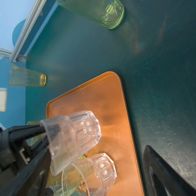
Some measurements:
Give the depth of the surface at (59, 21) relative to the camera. 47.5 cm.
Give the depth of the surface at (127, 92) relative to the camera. 24.3 cm.
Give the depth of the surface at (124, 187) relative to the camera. 24.0 cm.
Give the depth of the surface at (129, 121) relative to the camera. 23.1 cm.
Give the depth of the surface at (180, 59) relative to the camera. 18.4 cm.
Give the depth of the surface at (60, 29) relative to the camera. 46.2 cm.
